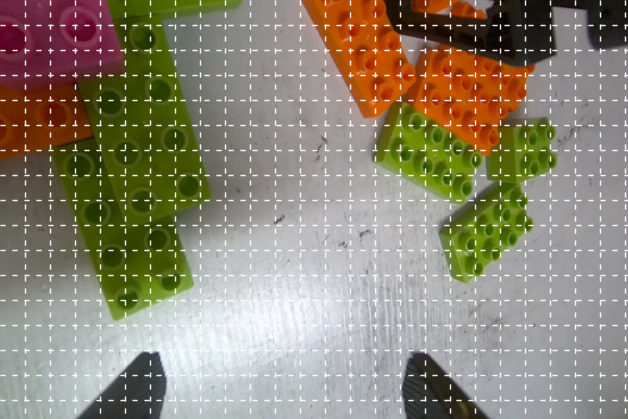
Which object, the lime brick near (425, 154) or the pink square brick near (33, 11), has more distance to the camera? lime brick
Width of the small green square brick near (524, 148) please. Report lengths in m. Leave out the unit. 0.034
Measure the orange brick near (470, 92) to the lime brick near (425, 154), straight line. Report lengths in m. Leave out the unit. 0.045
